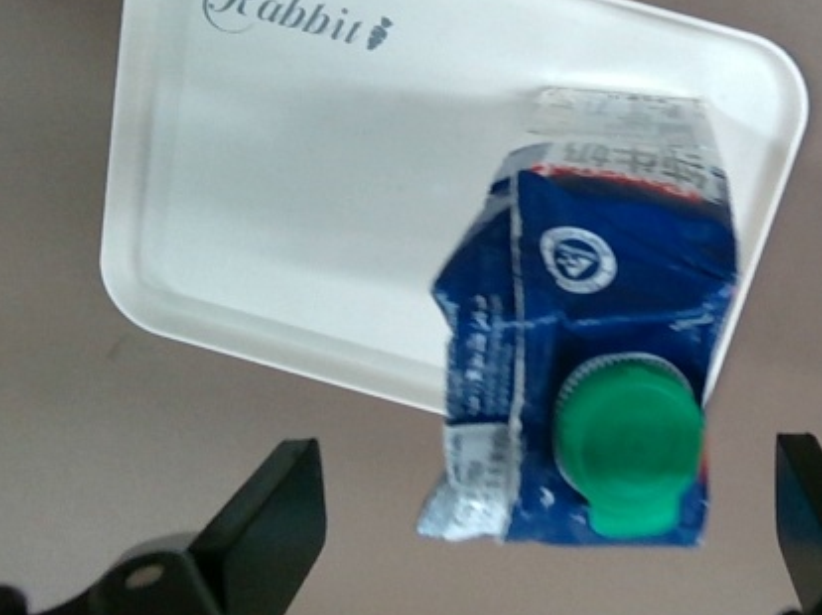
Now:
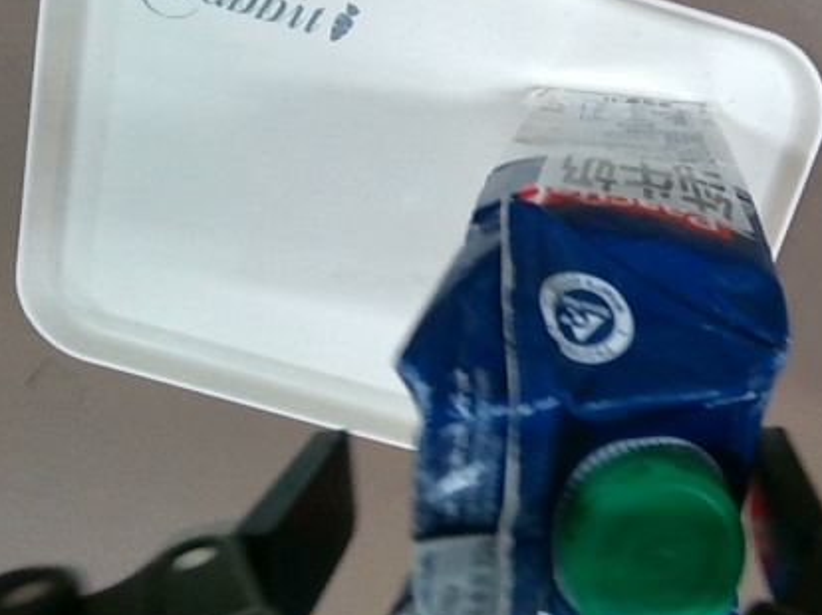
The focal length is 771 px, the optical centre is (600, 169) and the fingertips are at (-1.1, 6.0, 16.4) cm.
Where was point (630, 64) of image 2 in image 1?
[631, 66]
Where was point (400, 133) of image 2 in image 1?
[428, 130]
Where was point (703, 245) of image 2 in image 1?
[674, 206]
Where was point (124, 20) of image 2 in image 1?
[190, 36]
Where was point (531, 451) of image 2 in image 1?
[534, 357]
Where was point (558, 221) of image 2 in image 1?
[558, 188]
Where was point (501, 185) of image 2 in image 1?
[513, 165]
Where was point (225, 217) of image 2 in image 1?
[277, 206]
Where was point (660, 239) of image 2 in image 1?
[639, 202]
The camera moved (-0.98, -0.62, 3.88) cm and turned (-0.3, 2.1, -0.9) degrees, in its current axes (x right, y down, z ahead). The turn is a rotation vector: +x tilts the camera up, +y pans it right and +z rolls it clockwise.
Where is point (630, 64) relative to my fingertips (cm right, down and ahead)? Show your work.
Match in image 1: (631, 66)
Lens distortion: small
Corrected for the turn = (631, 66) rotated by (0.3, -2.1, 0.9) degrees = (604, 62)
Parallax in x = 604 − 630 = -26 px
Pixels from centre = 604 − 600 = 4 px
Depth = (focal length × move right − pixels from centre × move ahead) / parallax = (771 × (-0.98) − 4 × 3.88) / (-26) = (-755.58 − 15.52) / (-26) = -771.1 / (-26) = 29.7 cm
Right of the camera = (x − centre x) × depth / focal length = (630 − 600) × 29.7 / 771 = 1.2 cm
Down from the camera = (y − centre y) × depth / focal length = (64 − 169) × 29.7 / 771 = -4.0 cm
From the fingertips = (right, down, depth) − fingertips = (1.2, -4.0, 29.7) − (-1.1, 6.0, 16.4) = (2.3, -10.0, 13.3) cm
Between the fingers? no
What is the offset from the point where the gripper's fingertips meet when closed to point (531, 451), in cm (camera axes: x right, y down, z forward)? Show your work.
Match in image 1: (534, 357)
Lens distortion: small
Corrected for the turn = (534, 357) rotated by (0.3, -2.1, 0.9) degrees = (503, 352)
Parallax in y = 352 − 451 = -99 px
Pixels from centre = 352 − 169 = 183 px
Depth = (focal length × move down − pixels from centre × move ahead) / parallax = (771 × (-0.62) − 183 × 3.88) / (-99) = (-478.02 − 710.04) / (-99) = -1188.06 / (-99) = 12.0 cm
Right of the camera = (x − centre x) × depth / focal length = (531 − 600) × 12.0 / 771 = -1.1 cm
Down from the camera = (y − centre y) × depth / focal length = (451 − 169) × 12.0 / 771 = 4.4 cm
From the fingertips = (right, down, depth) − fingertips = (-1.1, 4.4, 12.0) − (-1.1, 6.0, 16.4) = (0.0, -1.6, -4.4) cm
Between the fingers? no
